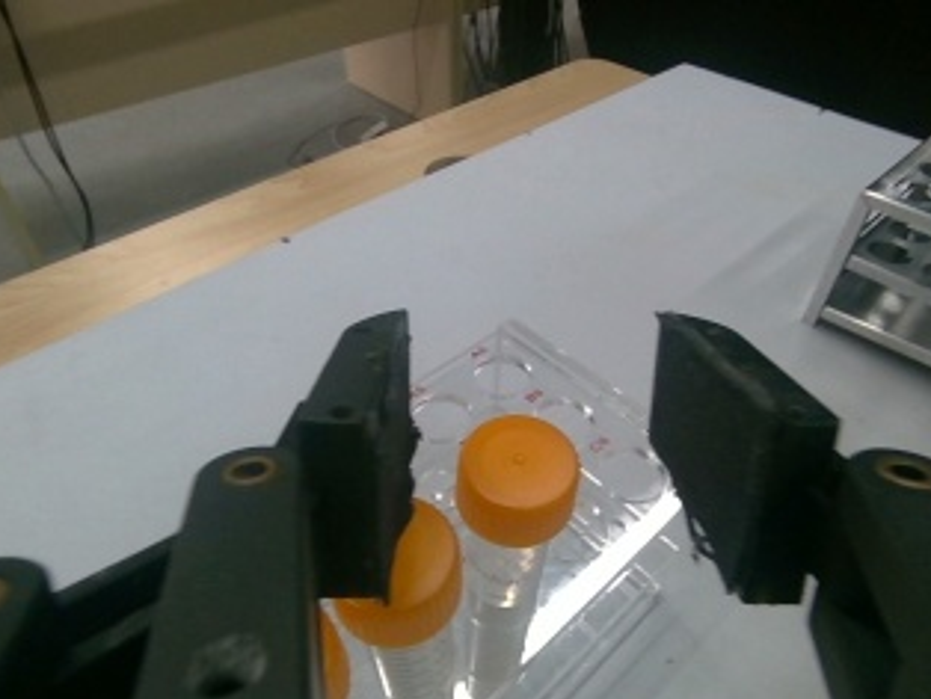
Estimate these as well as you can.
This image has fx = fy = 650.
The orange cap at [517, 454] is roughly 0.019 m across.
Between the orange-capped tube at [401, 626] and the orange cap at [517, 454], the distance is 0.035 m.
